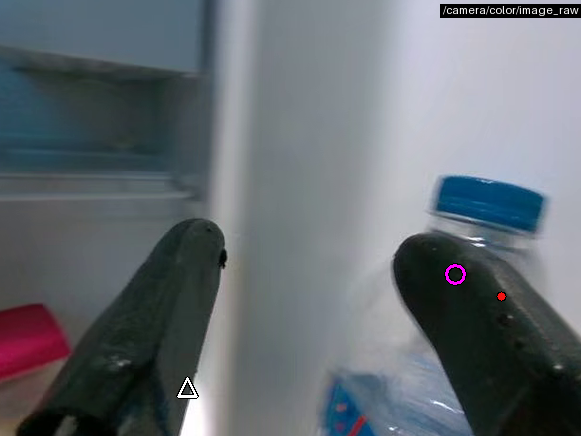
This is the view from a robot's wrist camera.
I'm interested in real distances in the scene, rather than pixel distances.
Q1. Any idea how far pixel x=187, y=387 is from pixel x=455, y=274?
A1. ~5.6 centimeters

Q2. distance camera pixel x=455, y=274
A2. ~7.8 centimeters

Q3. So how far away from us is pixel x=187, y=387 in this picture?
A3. ~7.1 centimeters

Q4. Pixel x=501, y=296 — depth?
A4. ~6.7 centimeters

